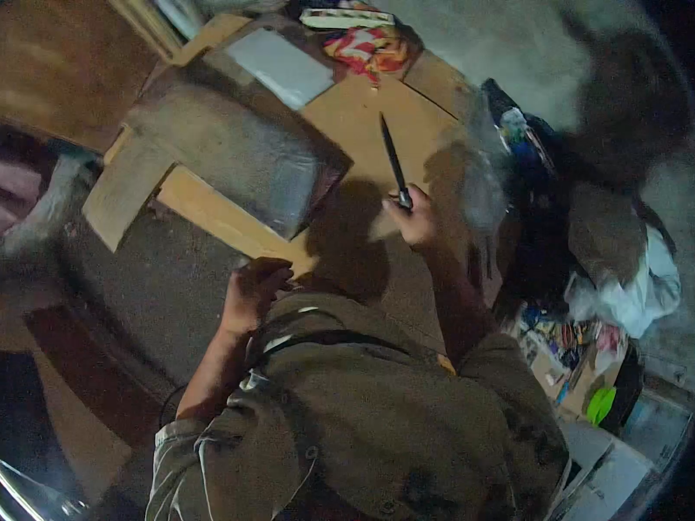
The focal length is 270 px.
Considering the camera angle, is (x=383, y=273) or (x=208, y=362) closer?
(x=208, y=362)

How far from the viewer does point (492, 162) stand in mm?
583

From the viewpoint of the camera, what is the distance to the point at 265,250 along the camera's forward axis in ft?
1.673

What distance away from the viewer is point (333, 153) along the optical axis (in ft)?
1.635

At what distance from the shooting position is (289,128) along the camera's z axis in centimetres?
47.2

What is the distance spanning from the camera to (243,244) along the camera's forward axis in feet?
1.648

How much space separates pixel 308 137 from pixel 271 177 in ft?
0.369

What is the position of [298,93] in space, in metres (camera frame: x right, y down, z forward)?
(-0.092, -0.347, 0.470)

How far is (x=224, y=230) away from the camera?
19.43 inches

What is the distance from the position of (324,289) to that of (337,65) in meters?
0.506

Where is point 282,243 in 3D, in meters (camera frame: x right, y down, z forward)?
(-0.126, -0.034, 0.507)

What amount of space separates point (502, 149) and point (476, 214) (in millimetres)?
218

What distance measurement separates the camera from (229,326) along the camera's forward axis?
32.7 centimetres

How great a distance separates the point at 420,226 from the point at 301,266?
235 millimetres

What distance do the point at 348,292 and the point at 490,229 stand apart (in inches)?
15.03

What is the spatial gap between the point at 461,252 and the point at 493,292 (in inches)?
5.91

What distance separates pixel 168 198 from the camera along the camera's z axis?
45.1 cm

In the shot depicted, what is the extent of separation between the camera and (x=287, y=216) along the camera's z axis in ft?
1.528

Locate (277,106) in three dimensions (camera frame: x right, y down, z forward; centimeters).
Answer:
(-13.4, -31.4, 46.5)
